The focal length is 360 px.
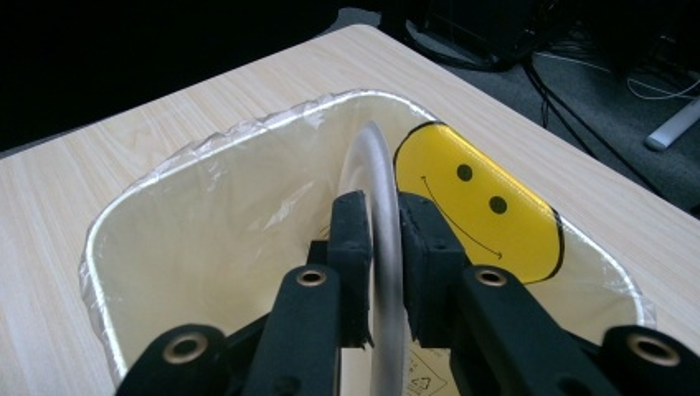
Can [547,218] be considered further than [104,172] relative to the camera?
No

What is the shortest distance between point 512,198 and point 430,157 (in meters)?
0.045

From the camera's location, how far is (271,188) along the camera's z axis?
190 mm

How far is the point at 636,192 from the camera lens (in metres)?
0.355

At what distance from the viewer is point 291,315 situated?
0.202 feet

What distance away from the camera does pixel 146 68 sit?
103.7 centimetres

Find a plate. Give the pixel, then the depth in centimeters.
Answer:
(383, 248), 8.9 centimeters

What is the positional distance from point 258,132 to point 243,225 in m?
0.053

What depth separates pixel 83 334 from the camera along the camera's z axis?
9.69 inches

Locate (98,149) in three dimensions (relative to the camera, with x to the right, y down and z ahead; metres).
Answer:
(-0.248, -0.048, 0.351)

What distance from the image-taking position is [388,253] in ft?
0.290

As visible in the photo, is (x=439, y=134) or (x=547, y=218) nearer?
(x=547, y=218)

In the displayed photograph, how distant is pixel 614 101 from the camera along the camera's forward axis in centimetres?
152.7

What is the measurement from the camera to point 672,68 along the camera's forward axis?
1680 millimetres

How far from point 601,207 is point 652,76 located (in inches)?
73.50

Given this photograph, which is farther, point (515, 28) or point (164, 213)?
point (515, 28)

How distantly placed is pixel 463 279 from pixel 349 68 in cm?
42.9

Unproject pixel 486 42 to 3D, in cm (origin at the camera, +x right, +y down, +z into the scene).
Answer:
(60.5, -68.9, 158.0)
